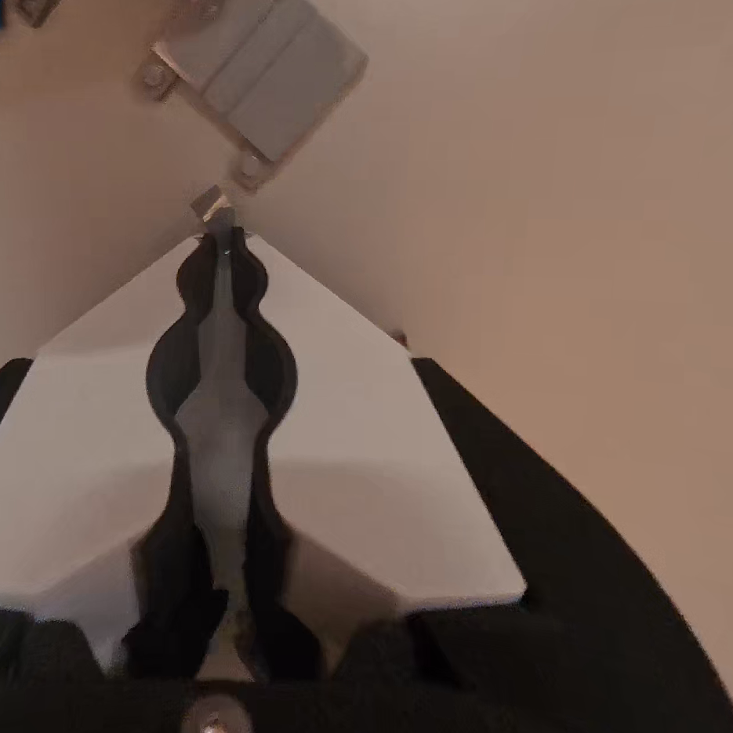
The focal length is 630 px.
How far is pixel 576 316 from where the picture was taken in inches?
6.45

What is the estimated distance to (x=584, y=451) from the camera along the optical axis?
0.172m

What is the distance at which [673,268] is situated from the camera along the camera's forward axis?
0.162 m

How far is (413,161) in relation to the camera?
152mm

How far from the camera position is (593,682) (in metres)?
0.067

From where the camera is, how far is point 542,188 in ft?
0.511

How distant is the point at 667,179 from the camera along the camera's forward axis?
15.7 centimetres

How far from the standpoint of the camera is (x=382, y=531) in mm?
74
